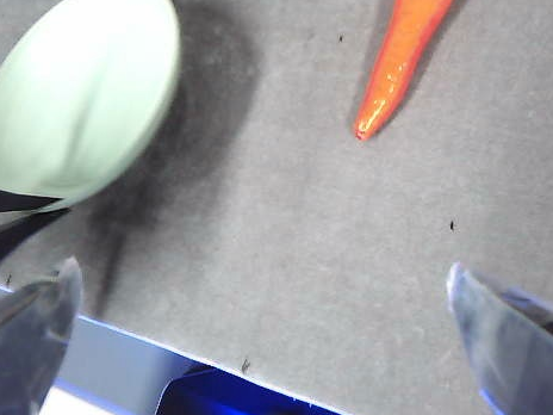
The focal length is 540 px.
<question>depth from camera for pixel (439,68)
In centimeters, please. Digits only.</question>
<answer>37</answer>
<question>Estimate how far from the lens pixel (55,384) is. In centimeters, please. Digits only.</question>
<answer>41</answer>
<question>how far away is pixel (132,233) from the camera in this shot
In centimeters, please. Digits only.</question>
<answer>42</answer>
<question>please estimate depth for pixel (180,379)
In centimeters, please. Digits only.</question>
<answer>106</answer>
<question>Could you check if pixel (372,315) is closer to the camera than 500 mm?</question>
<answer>Yep.</answer>
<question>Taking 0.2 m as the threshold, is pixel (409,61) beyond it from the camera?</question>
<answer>Yep.</answer>
